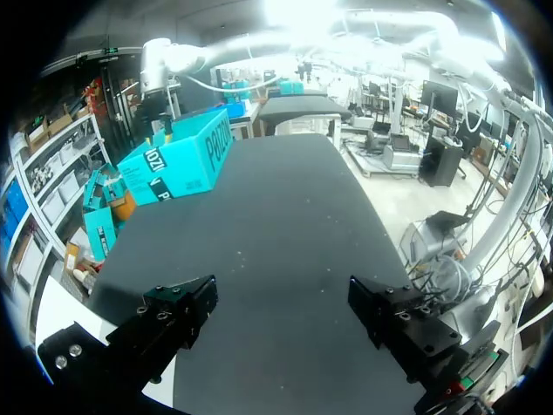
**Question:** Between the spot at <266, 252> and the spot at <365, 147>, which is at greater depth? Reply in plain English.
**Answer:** The spot at <365, 147> is the farther one.

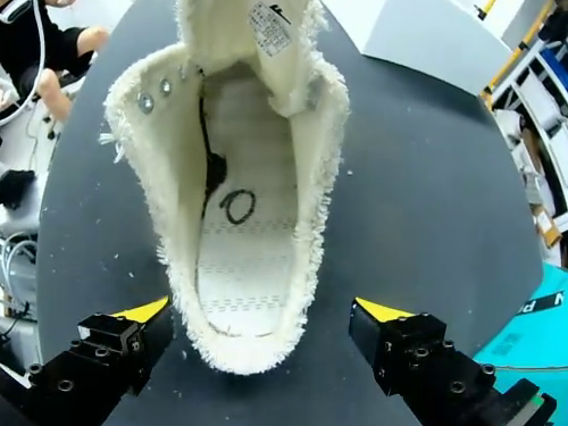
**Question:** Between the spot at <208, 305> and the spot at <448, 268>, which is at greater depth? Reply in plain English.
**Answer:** The spot at <448, 268> is the farther one.

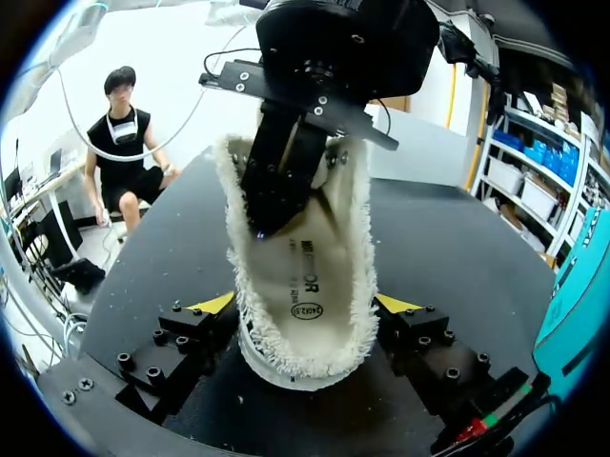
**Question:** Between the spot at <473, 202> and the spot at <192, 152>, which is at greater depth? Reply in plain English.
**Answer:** The spot at <192, 152> is the farther one.

